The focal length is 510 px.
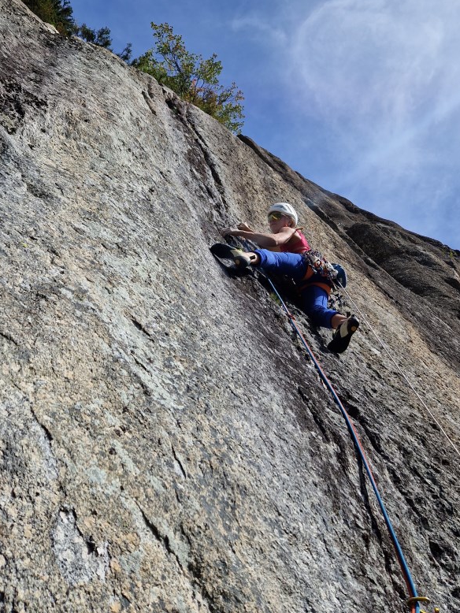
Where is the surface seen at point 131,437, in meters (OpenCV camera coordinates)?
(-0.59, 0.79, 3.15)

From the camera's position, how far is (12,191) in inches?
170

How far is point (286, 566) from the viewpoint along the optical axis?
331cm

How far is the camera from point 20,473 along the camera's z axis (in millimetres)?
2553

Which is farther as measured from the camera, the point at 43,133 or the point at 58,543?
the point at 43,133

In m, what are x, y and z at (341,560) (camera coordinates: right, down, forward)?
(0.78, 1.75, 3.66)

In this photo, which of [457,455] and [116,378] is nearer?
[116,378]

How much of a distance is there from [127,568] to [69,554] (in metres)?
0.31

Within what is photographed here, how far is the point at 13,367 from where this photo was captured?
9.67 feet

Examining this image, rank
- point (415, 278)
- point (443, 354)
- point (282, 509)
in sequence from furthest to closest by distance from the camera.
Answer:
point (415, 278) → point (443, 354) → point (282, 509)

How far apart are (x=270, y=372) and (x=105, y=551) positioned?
2532 mm

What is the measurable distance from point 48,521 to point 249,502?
4.57ft

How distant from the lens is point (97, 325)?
3.65 metres

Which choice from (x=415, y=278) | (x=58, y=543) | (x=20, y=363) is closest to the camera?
(x=58, y=543)

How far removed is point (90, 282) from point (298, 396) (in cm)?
221

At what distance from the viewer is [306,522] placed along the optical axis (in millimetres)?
3657

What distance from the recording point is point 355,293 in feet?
27.7

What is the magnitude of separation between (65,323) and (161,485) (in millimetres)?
1241

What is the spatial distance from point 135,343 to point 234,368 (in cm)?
101

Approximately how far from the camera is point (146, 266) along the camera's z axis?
15.4 ft

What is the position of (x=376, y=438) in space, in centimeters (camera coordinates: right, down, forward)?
(147, 131, 516)

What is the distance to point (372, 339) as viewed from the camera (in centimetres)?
717
